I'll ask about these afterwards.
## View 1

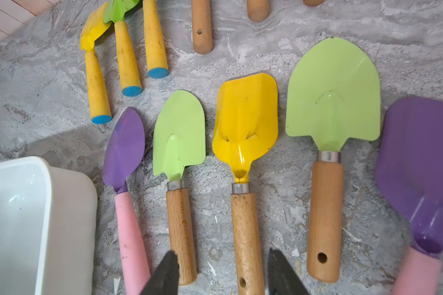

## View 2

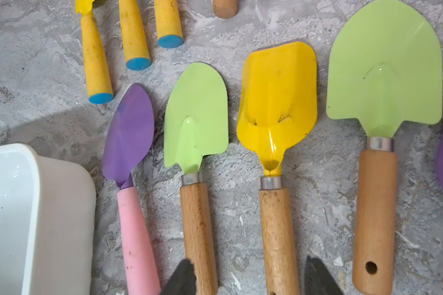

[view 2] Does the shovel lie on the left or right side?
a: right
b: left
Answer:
a
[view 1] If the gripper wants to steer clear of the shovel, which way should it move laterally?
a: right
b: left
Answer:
b
